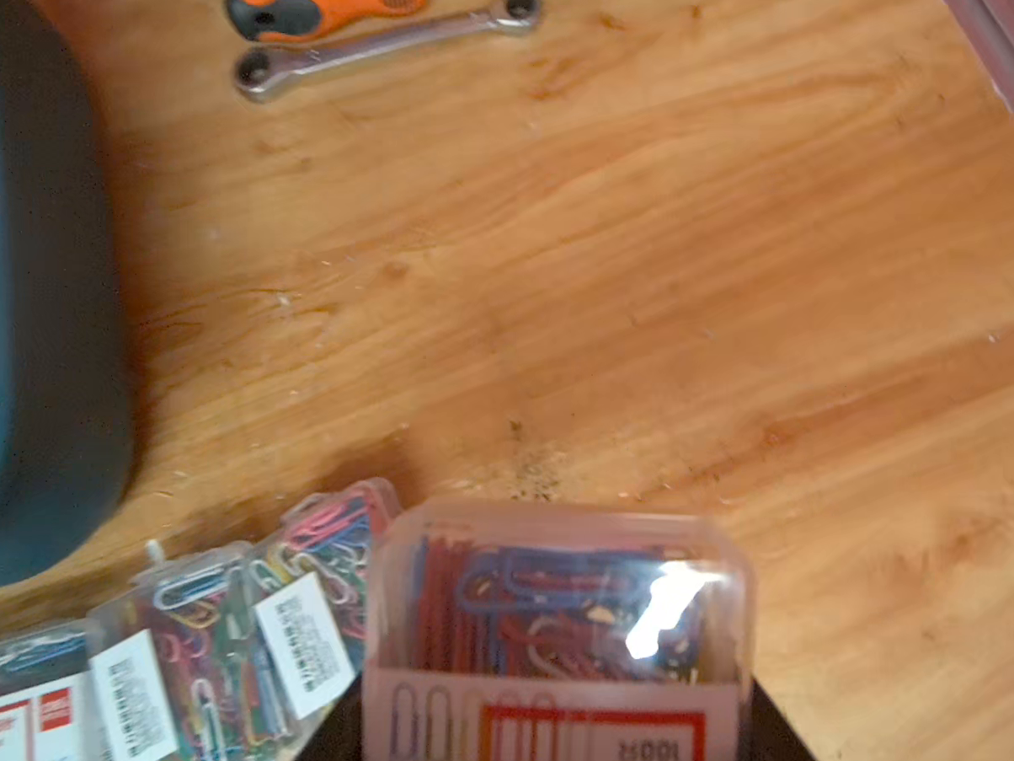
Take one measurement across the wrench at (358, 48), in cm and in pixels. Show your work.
Real span ≈ 14.1 cm
Endpoints: (234, 81), (541, 1)
Span in pixels = √((541 - 234)² + (81 - 1)²) = 317 px
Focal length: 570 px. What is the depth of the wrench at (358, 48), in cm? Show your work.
Depth = focal length · real span / span in pixels = 570 · 14.1 / 317 = 25.4 cm
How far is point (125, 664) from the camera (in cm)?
18.1
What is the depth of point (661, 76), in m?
0.25
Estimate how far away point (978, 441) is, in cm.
20.9
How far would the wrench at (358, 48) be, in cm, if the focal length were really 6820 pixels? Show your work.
Depth = focal length · real span / span in pixels = 6820 · 14.1 / 317 = 303.4 cm
